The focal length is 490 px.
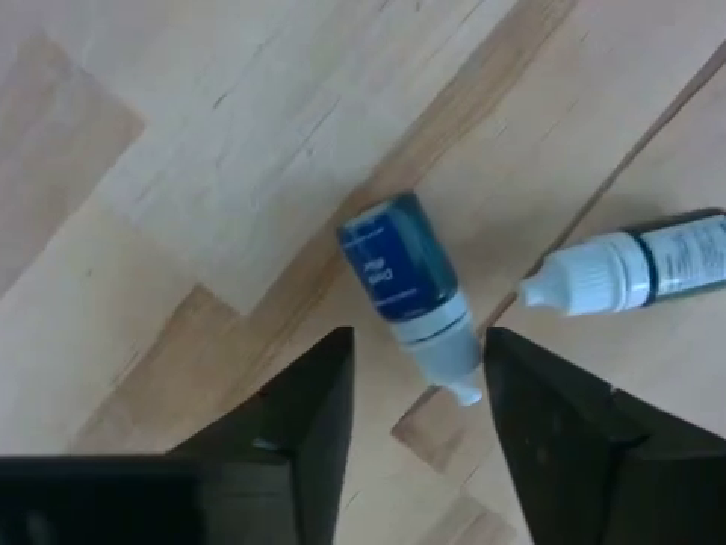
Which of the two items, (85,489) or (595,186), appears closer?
(85,489)

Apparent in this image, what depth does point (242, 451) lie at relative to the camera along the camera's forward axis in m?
0.058

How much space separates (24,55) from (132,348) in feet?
0.217

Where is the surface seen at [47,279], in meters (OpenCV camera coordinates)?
(-0.069, 0.001, 0.110)

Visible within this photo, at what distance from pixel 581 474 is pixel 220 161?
92mm

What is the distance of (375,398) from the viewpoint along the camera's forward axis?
11.7cm

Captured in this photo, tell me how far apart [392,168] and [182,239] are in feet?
0.163

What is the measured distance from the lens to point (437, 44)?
0.358 feet

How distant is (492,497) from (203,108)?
0.375ft

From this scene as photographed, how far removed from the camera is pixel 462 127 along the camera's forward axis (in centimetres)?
11.1

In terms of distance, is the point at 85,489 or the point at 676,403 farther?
the point at 676,403

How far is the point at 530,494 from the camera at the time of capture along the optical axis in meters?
0.085

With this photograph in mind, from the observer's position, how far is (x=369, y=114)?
0.361ft

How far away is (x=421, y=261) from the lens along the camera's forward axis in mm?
97

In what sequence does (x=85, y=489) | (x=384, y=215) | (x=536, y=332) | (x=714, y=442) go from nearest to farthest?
(x=85, y=489)
(x=714, y=442)
(x=384, y=215)
(x=536, y=332)

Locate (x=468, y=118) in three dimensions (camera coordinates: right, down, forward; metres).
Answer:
(0.024, -0.035, 0.111)

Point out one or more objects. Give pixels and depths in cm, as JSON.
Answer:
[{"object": "small blue bottle", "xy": [406, 291], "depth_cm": 9.8}]

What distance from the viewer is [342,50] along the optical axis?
10.8 centimetres
